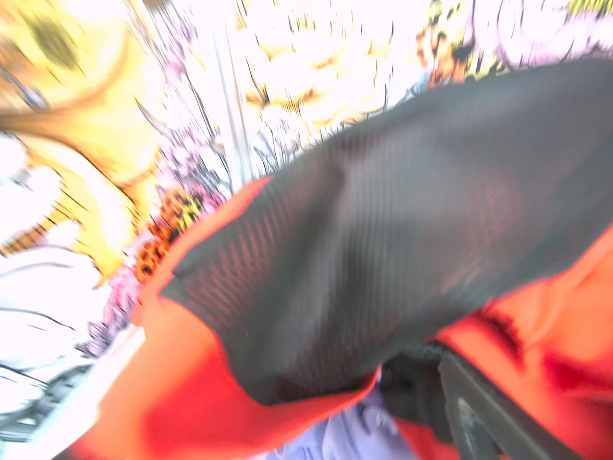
[request] Between the surface at (x=388, y=54) and the surface at (x=87, y=90), what's the distance? Tell me briefly.
[reply] The distance is about 37.7 centimetres.
[request] Distance between the surface at (x=100, y=104) and the surface at (x=62, y=177) please
Tell me briefly.
[reply] Roughly 8.2 centimetres in a straight line.
[request] Using depth, how far is the surface at (x=20, y=228) from the surface at (x=35, y=235)? Tell me briefly.
[reply] Best guess: 1.2 centimetres.
[request] The surface at (x=312, y=141) further away than the surface at (x=100, y=104)? (Y/N)
[reply] Y
[request] Could you check if the surface at (x=35, y=235) is closer to the camera than 48 centimetres? (Y/N)
[reply] Y
[request] The surface at (x=87, y=90) or the surface at (x=388, y=54): which one is nearer the camera? Tell me briefly.
[reply] The surface at (x=87, y=90) sits closer.
